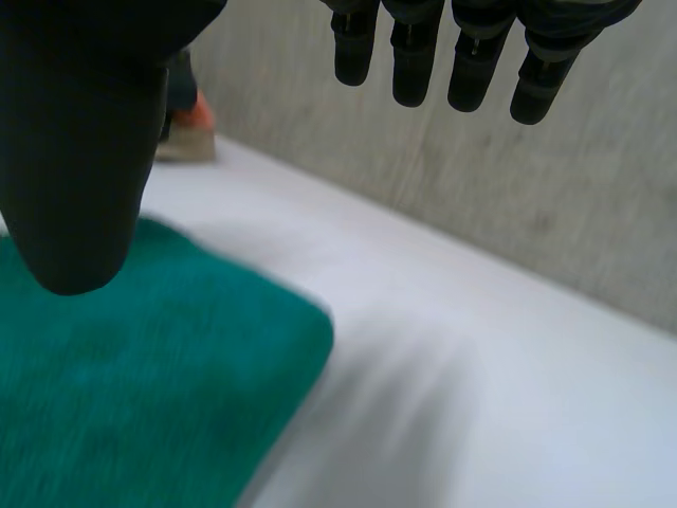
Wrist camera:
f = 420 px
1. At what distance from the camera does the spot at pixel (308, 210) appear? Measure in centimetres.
55.1 centimetres, roughly.
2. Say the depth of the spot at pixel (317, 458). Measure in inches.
The camera is 8.1 inches from the spot at pixel (317, 458).
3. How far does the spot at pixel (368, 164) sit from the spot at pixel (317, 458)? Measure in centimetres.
Just about 54.1 centimetres.
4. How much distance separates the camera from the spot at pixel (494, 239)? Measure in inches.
Its depth is about 23.9 inches.
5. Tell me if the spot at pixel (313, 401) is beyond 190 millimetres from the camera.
Yes
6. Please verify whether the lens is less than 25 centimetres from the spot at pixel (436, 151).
No
